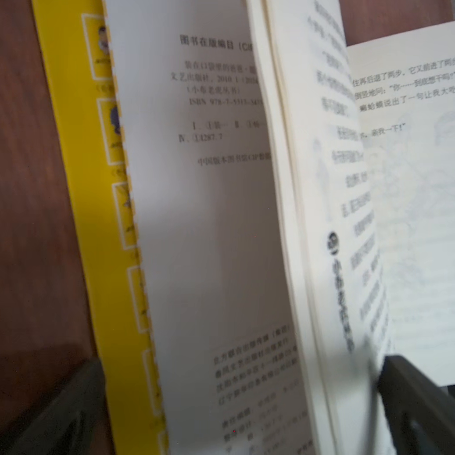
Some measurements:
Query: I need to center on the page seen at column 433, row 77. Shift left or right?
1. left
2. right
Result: 2
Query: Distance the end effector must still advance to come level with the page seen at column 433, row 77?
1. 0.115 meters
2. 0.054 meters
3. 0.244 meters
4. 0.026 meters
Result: 1
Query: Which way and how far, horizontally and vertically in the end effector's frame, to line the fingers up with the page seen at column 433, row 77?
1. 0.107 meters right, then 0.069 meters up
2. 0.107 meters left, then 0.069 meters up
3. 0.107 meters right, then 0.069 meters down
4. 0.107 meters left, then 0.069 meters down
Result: 1
